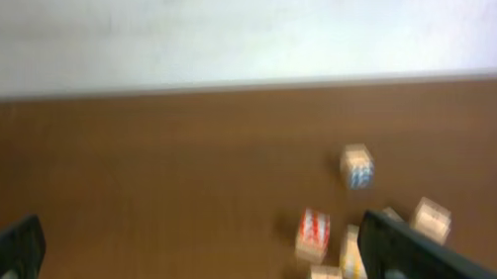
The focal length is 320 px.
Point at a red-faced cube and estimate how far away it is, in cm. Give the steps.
Position in the image: (314, 232)
Edge pixels: (298, 231), (328, 241)
Apparent span = √((328 − 298)² + (241 − 231)²) = 32 px
Real span ≈ 3.3 cm
Depth = focal length × real span / apparent span = 320 × 3.3 / 32 = 33.0 cm
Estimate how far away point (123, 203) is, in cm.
43.1
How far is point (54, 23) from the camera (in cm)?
52.9
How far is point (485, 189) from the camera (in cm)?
43.5
